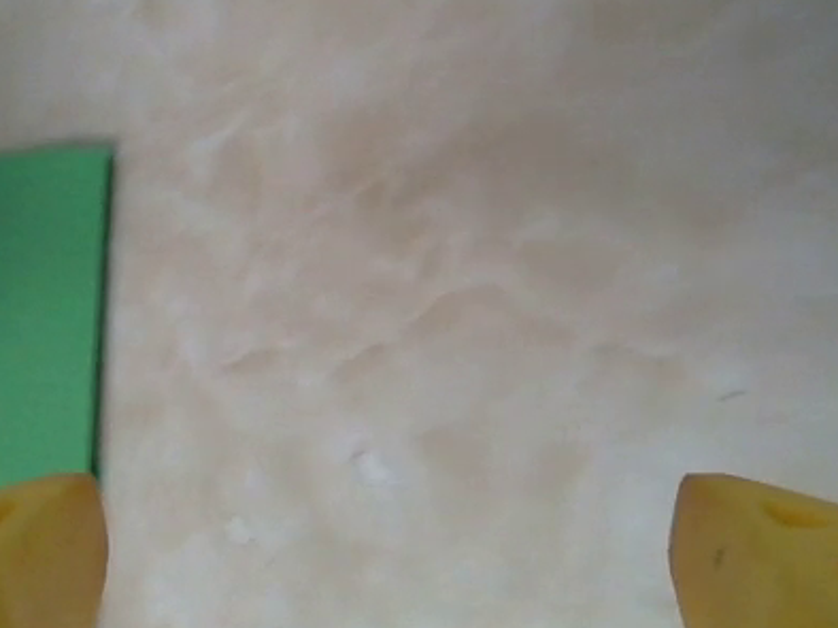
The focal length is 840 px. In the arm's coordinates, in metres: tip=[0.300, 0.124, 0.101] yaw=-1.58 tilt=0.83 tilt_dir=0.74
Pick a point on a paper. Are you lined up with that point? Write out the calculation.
Paper: at (28, 309)
Going straight down, the gripper lands at: (661, 419)
Error right in the image ≈ -0.221 m
Error up in the image ≈ 0.021 m
Image right, in the arm's axes = (cos(yaw), sin(yaw)) = (cos(-1.58), sin(-1.58)) = (-0.009, -1.000)
Image up, in the arm's axes = (-sin(yaw), cos(yaw)) = (1.000, -0.009)
Move = error right × image right + error up × image up = -0.221 × (-0.009, -1.000) + 0.021 × (1.000, -0.009) = (0.023, 0.221) m
Target = tip + move = (0.300, 0.124) + (0.023, 0.221) = (0.323, 0.345) m
Length of the move = √(0.023² + 0.221²) = 0.222 m
Lined up (within 0.02 m)? 0.222 ≥ 0.02, so no
